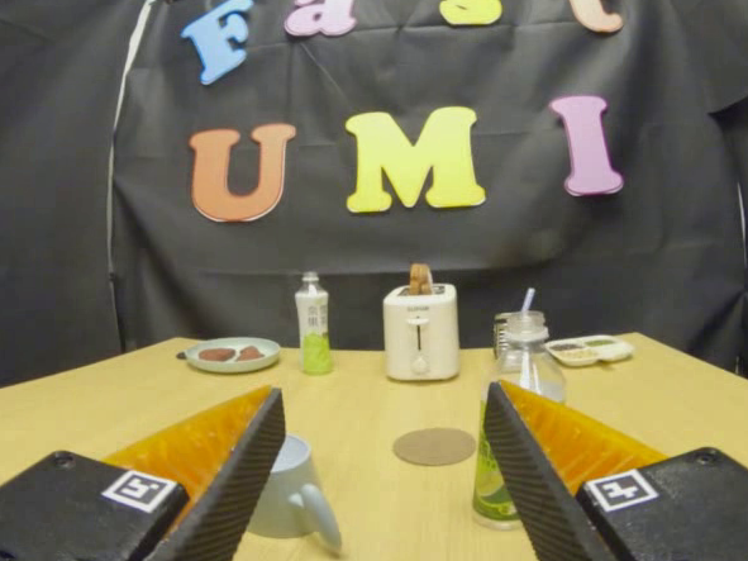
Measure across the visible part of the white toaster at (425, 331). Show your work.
Actual size ≈ 12.1 cm
Edges: (383, 334), (456, 330)
Size in the image = √((456 − 383)² + (334 − 330)²) = 73 px
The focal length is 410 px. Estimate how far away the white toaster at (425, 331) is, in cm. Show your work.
Depth = focal length × actual size / size in the image = 410 × 12.1 / 73 = 68.0 cm
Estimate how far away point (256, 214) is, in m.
1.003
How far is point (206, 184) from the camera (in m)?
1.026
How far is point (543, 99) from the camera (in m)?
0.962
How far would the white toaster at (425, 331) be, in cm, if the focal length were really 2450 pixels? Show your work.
Depth = focal length × actual size / size in the image = 2450 × 12.1 / 73 = 406.1 cm
